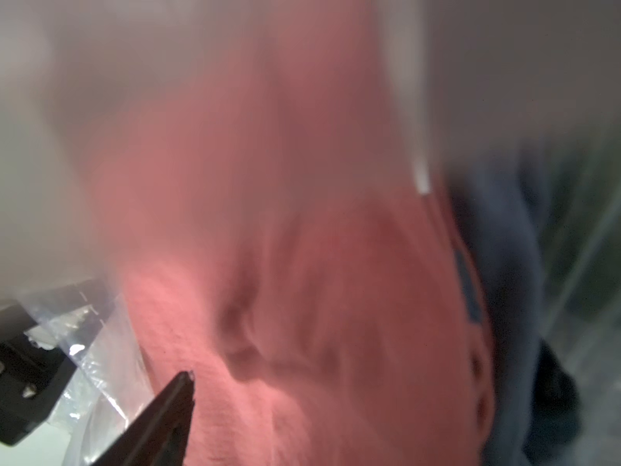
Which of the two, point x=19, y=364 or point x=406, y=411, is further from the camera?

point x=19, y=364

is point x=432, y=429 more distant from the lens than point x=107, y=371
Reply YES or NO.

NO

Is the camera more than 0.05 metres away from point x=426, y=444? Reply YES or NO.

YES

What distance separates point x=17, y=414 from the camera? Round it.

0.12 metres

How far does the camera sit from point x=0, y=429? Round it.

0.12 metres

Tell me the distance between point x=17, y=414 and point x=107, y=371. Round it.

0.04 metres

